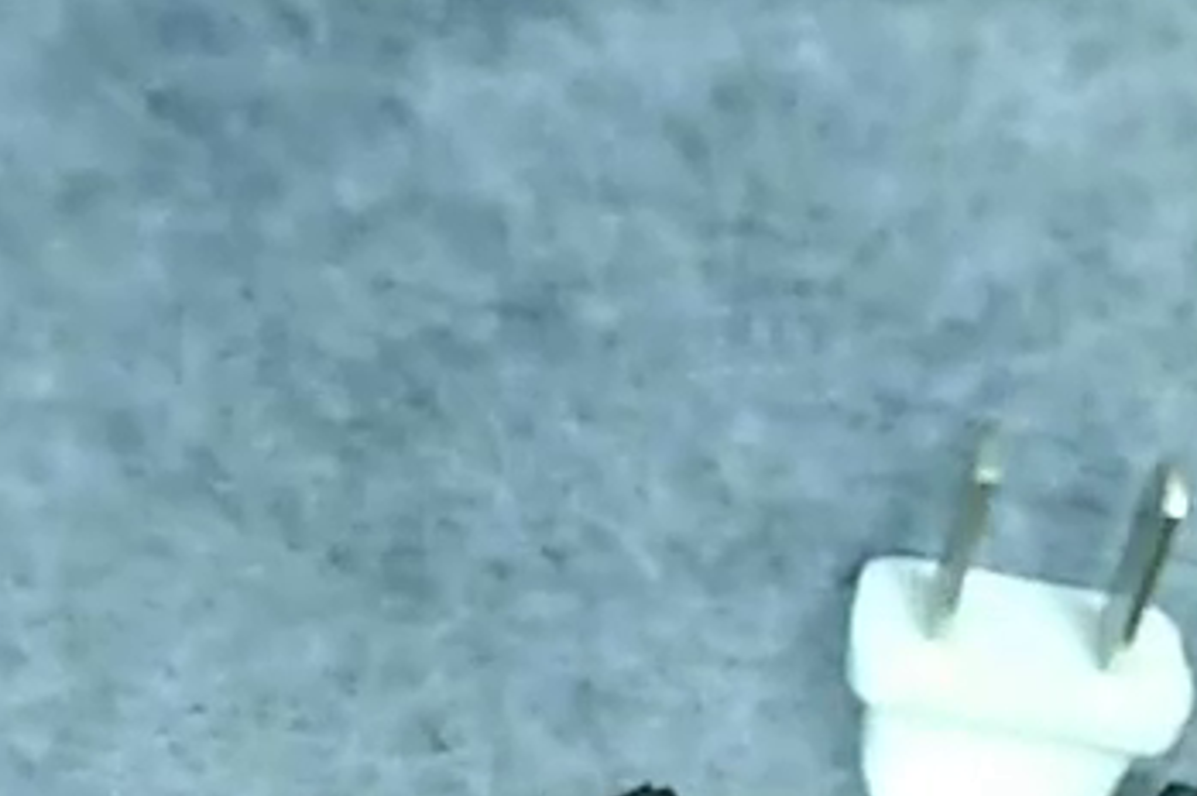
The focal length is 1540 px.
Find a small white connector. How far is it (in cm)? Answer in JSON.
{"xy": [1016, 694], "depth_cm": 11.4}
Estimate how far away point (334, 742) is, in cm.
12.9
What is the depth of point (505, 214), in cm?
10.2
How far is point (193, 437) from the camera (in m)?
0.113
